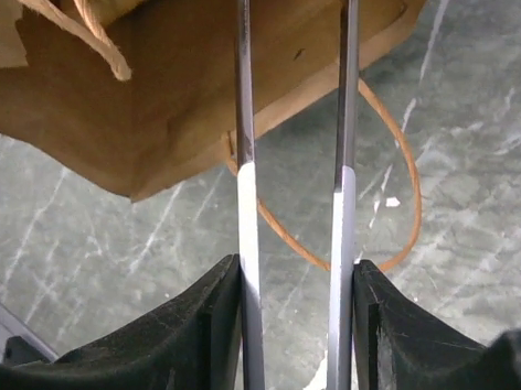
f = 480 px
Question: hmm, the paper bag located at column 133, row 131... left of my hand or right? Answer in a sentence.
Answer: Relative to my fingers, the paper bag located at column 133, row 131 is on my left.

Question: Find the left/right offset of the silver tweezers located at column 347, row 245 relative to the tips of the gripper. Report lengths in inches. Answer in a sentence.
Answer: Compared with the fingertips, the silver tweezers located at column 347, row 245 sits off to the side by 0.5 inches right.

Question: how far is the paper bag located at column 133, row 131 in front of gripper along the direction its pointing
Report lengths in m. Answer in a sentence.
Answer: The forward offset of the paper bag located at column 133, row 131 from the gripper's fingertips along the gripper's pointing direction is 0.141 meters.

